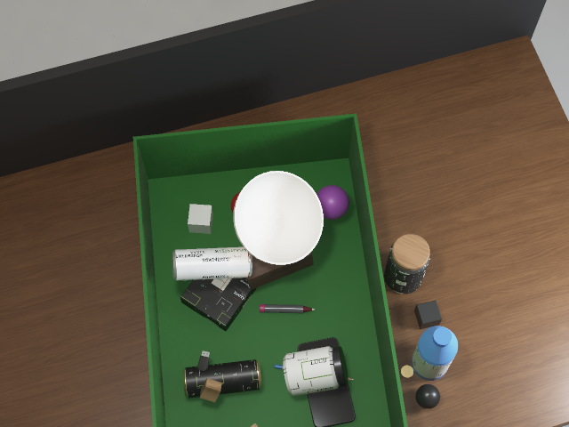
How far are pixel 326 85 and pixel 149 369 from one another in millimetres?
702

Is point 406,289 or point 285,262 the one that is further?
point 406,289

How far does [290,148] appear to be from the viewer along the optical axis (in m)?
1.95

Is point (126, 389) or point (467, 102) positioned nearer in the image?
point (126, 389)

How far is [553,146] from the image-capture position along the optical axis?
2032 millimetres

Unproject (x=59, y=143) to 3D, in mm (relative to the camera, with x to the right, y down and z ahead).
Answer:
(-423, -131, 1960)

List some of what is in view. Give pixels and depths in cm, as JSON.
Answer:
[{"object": "jar", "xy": [407, 263], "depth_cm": 179.4}, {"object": "bowl", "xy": [278, 218], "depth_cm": 184.0}]

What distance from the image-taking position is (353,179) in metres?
1.98

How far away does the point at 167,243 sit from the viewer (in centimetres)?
195.0

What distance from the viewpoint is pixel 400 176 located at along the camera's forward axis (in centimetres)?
200.7

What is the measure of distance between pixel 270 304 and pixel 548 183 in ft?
1.92

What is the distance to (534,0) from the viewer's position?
2012 millimetres

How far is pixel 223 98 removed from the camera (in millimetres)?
1992

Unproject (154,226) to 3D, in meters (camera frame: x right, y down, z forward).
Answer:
(-0.245, 0.024, 1.964)

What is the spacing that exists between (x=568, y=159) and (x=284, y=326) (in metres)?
0.64

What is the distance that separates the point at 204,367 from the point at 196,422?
0.10m

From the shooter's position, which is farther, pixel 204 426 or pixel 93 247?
pixel 93 247

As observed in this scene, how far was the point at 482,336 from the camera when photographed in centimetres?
188.2
